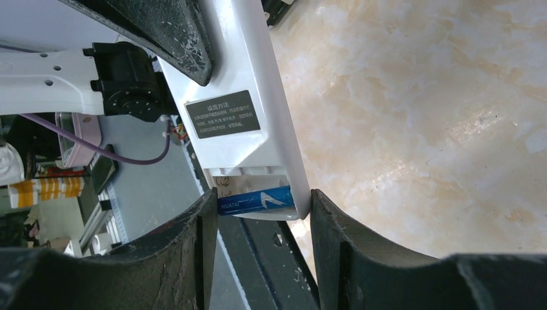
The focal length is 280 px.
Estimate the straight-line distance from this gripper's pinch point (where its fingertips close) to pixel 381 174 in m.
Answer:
0.161

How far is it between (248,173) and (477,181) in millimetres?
194

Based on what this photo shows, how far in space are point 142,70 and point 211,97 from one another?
10.81 inches

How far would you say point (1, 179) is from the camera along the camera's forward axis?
89.38 inches

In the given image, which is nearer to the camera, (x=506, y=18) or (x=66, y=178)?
(x=506, y=18)

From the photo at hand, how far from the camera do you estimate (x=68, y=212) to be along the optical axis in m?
3.973

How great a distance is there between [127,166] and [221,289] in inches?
15.00

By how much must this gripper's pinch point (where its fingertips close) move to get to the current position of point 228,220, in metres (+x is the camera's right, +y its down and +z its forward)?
(-0.063, 0.074, 0.266)

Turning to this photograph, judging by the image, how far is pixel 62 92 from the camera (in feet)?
1.002

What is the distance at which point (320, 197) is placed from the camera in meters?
0.127

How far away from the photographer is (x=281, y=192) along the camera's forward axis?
13.1 cm

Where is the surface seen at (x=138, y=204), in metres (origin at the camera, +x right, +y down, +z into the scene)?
(-0.303, 0.106, 0.621)

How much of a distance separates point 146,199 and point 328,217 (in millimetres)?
572

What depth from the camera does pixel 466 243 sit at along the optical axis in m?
0.227

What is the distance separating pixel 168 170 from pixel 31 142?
2768mm

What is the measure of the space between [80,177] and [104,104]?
381.9cm

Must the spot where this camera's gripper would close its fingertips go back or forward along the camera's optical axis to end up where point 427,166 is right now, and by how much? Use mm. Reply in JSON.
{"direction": "forward", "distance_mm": 92}

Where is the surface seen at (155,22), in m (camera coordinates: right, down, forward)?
(-0.045, -0.051, 0.105)

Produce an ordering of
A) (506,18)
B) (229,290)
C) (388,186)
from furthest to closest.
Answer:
(229,290), (388,186), (506,18)

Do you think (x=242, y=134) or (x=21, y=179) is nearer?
(x=242, y=134)

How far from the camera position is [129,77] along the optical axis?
1.088 ft

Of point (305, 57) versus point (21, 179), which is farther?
point (21, 179)

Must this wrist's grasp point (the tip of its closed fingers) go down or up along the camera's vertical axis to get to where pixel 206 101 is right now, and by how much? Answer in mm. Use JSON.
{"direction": "up", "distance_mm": 45}

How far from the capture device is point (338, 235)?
0.086 m

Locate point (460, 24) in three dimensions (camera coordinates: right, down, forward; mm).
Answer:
(148, -105, 219)

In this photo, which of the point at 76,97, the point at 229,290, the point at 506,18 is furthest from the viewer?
the point at 229,290

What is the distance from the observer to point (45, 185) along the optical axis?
10.616ft
